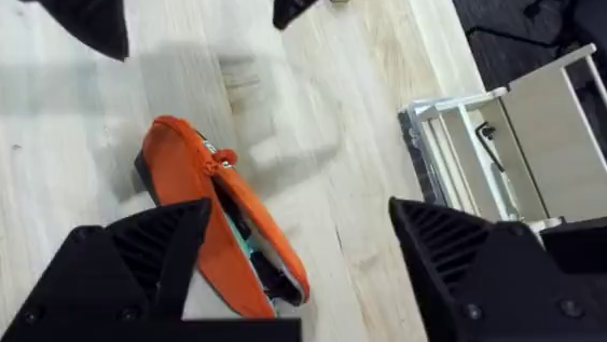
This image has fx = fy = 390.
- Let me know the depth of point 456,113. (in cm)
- In this image, the depth of point 456,113 is roughly 49.3 centimetres.
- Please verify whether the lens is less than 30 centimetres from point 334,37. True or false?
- False.
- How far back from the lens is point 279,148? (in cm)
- Seen from the camera, point 279,148 lies at a depth of 48.2 centimetres.
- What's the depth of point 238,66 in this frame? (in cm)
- From the viewpoint of this photo, point 238,66 is 49.3 centimetres away.
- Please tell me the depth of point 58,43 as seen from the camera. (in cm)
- In camera coordinates, point 58,43 has a depth of 42.6 centimetres.
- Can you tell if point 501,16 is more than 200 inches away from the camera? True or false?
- False.
